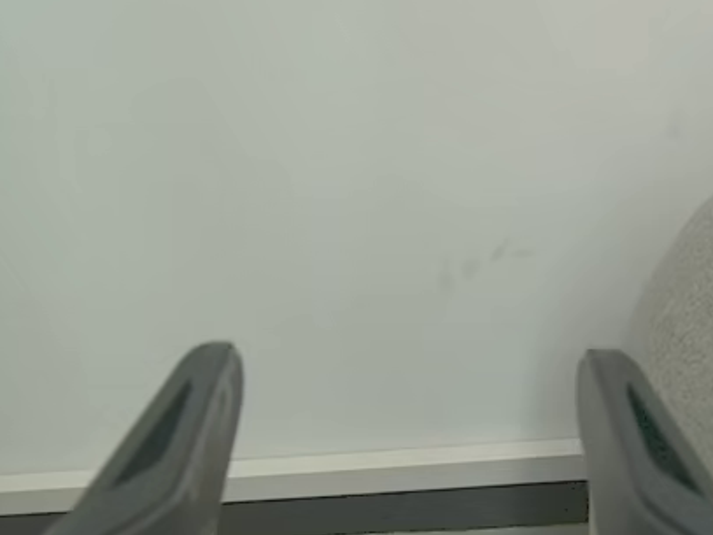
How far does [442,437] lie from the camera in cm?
53.5

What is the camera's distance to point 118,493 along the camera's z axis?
85 millimetres

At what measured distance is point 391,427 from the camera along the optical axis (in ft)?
1.75

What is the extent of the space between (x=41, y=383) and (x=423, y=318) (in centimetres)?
23.6

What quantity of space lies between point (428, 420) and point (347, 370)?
0.06 metres

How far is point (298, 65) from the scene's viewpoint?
16.34 inches

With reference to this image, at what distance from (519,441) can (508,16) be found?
0.27 meters

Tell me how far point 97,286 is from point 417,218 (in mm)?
185

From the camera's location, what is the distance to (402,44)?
0.41 meters

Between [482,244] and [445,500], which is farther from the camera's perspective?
[445,500]

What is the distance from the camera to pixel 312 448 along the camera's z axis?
545 millimetres

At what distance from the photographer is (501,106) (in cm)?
41.9

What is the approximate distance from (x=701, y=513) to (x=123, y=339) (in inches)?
18.14

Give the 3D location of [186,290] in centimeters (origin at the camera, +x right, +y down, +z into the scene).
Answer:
(-9.6, 1.3, 48.7)

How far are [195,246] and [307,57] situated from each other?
0.408 feet

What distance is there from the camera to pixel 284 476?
0.54 m

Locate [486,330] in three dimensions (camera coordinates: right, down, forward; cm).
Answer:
(7.4, 3.7, 49.0)

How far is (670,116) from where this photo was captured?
0.42 meters

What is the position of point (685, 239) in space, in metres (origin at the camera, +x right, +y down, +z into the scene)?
(0.118, -0.010, 0.299)

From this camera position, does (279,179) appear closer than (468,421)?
Yes
